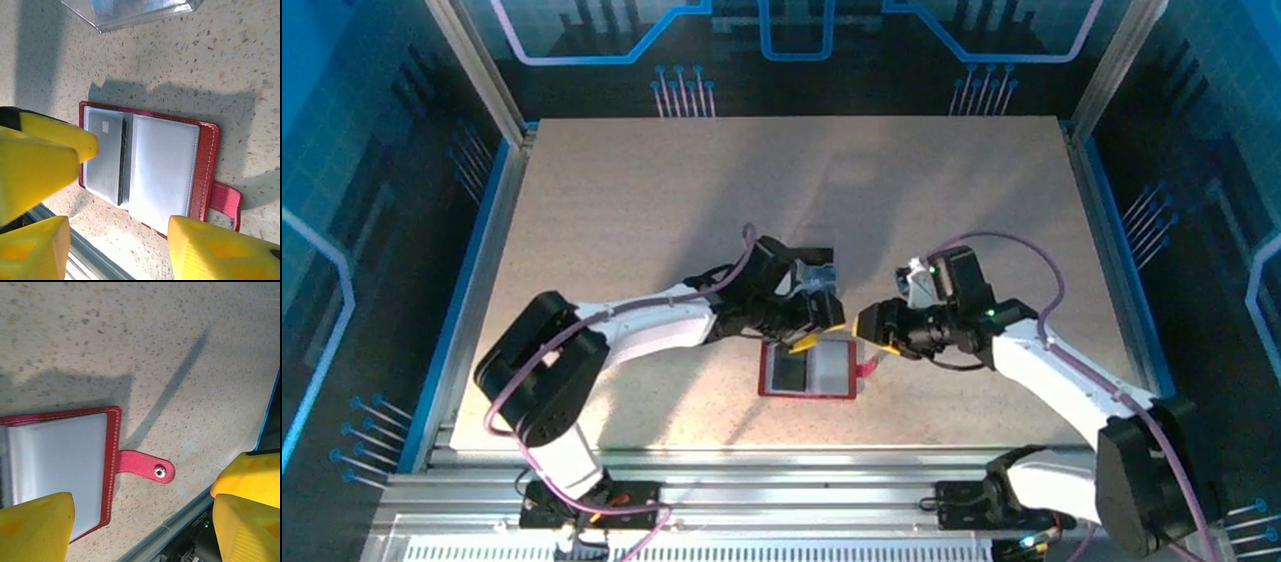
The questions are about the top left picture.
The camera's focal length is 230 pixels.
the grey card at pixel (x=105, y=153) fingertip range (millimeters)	136
